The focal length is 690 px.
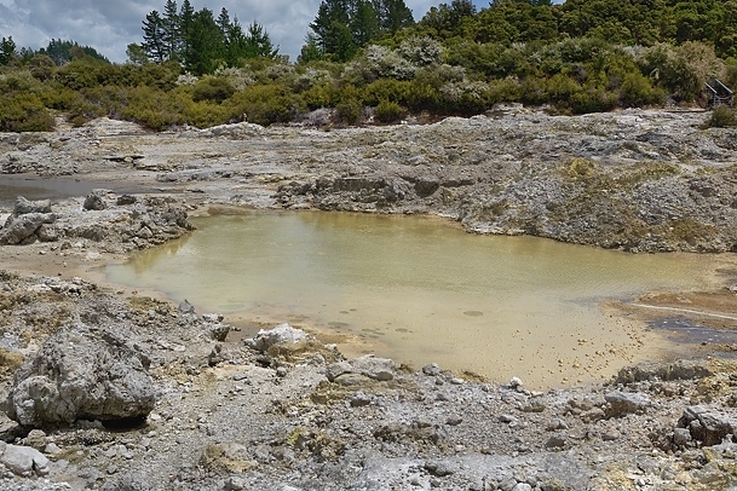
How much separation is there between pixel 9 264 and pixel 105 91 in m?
37.7

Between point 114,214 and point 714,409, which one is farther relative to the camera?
point 114,214

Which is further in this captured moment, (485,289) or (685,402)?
(485,289)

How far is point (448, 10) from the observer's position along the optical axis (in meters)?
66.2

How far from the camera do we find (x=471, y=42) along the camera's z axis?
52587mm

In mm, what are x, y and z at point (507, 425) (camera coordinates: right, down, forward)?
(1587, 2053, 7894)

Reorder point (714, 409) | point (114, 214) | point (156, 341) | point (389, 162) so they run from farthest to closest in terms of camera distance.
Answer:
1. point (389, 162)
2. point (114, 214)
3. point (156, 341)
4. point (714, 409)

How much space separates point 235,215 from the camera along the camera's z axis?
2498 centimetres

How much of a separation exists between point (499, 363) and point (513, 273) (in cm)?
614

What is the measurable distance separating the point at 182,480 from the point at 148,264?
11835 millimetres

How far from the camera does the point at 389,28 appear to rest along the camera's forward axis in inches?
3141

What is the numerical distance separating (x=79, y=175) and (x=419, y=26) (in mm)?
41458

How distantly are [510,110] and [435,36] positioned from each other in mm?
22960

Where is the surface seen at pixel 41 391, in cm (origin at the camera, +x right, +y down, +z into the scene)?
(-364, 162, 763)

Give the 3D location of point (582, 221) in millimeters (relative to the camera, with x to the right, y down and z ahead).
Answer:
(6407, -701, 20902)

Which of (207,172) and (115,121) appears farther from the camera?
(115,121)

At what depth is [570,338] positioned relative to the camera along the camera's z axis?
40.7 feet

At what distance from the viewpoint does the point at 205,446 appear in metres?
7.42

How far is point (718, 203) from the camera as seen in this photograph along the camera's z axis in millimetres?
20053

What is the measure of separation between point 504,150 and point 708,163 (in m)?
8.75

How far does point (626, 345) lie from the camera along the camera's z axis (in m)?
11.9

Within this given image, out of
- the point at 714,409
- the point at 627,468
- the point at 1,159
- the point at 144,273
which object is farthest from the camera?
the point at 1,159

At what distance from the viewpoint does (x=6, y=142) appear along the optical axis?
4169 centimetres
